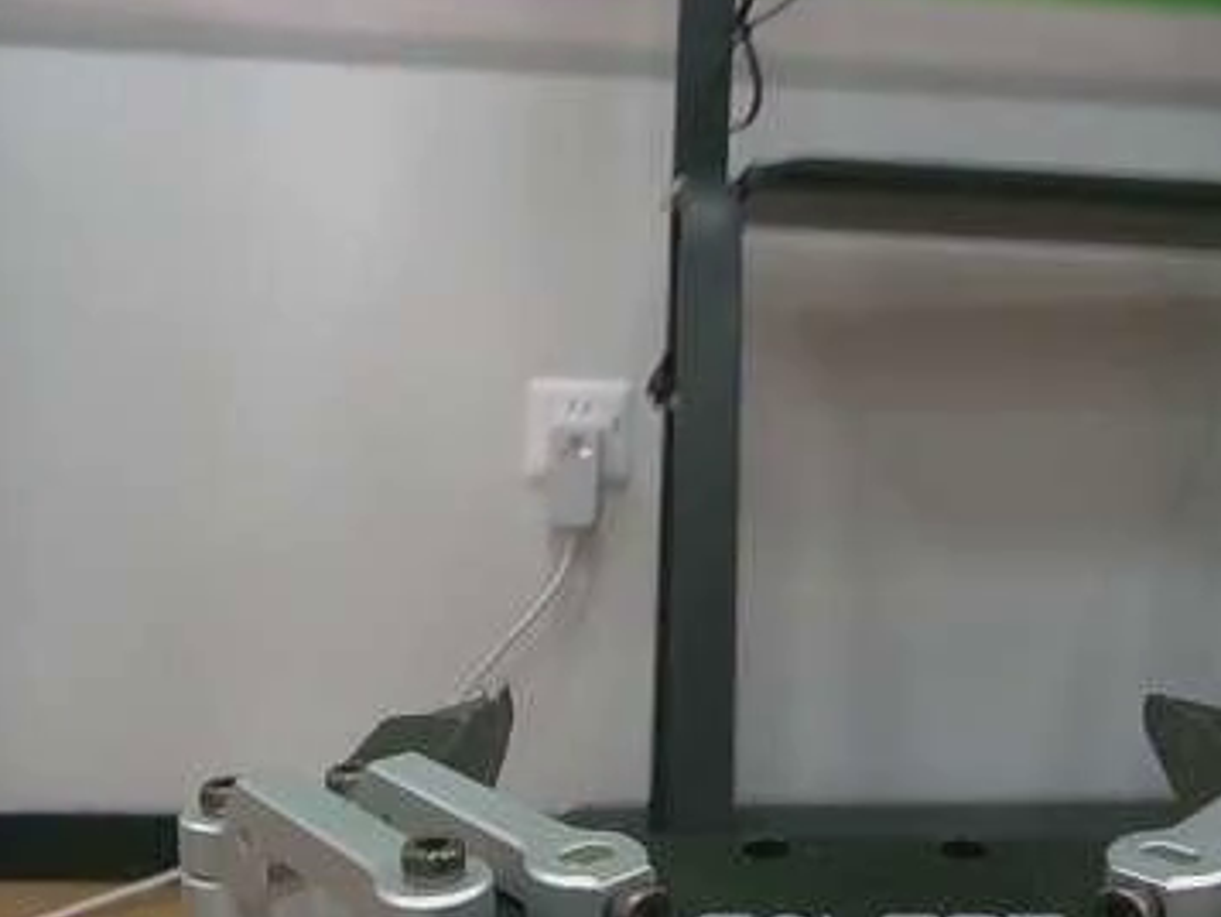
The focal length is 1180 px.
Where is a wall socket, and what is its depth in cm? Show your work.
Position in the image: (559, 405)
Edges: (528, 428), (627, 433)
Span in pixels = √((627 − 528)² + (433 − 428)²) = 99 px
Physical span ≈ 7.3 cm
Distance = focal length × physical span / span in pixels = 1180 × 7.3 / 99 = 87.0 cm
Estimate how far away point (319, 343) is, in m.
0.855
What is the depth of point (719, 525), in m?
0.667
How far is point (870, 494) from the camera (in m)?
0.895
